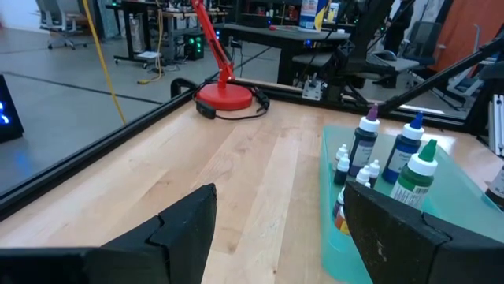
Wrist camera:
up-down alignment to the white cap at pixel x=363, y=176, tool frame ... 0.106 m down
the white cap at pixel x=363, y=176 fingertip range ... 0.281 m
